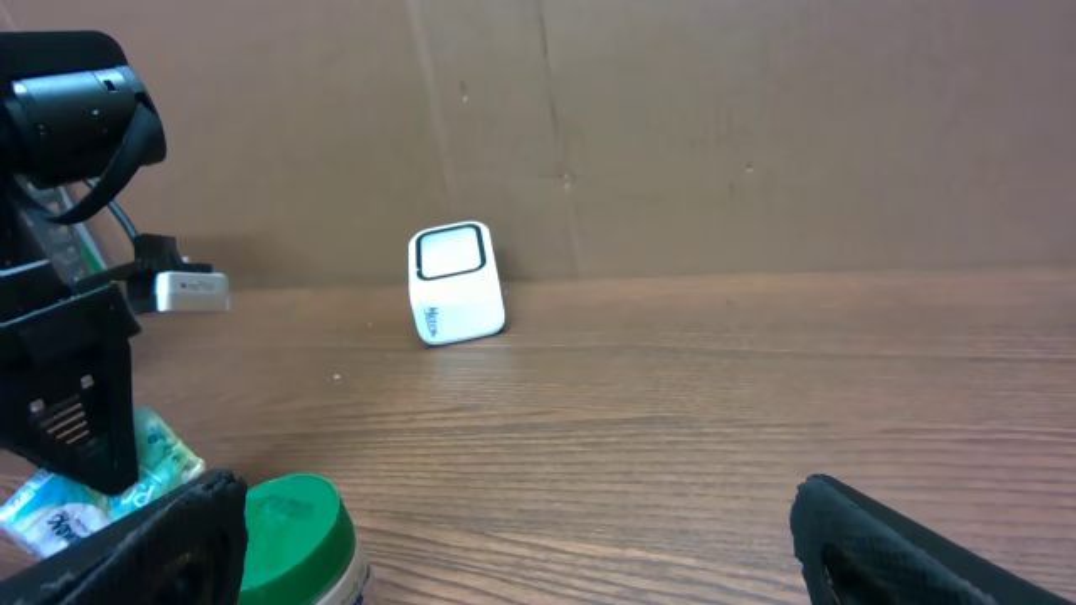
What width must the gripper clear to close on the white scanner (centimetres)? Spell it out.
nine centimetres
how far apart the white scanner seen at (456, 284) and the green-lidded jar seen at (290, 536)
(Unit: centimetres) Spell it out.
thirty-two centimetres
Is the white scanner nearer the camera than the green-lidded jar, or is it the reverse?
the green-lidded jar
